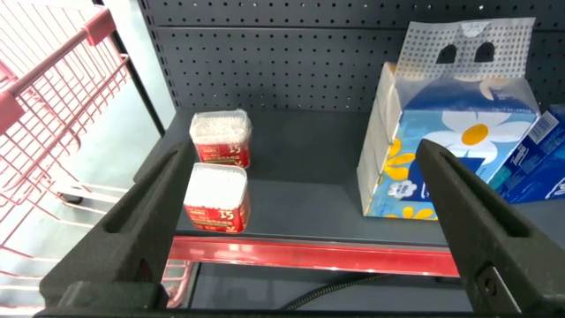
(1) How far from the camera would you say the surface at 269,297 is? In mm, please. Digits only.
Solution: 738
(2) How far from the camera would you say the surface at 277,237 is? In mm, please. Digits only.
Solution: 413
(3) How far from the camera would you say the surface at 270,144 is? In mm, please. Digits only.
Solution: 539
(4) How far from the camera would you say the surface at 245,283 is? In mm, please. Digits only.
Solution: 760
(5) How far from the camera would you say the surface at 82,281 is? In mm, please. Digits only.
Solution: 64
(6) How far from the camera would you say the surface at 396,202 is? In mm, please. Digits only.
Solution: 395
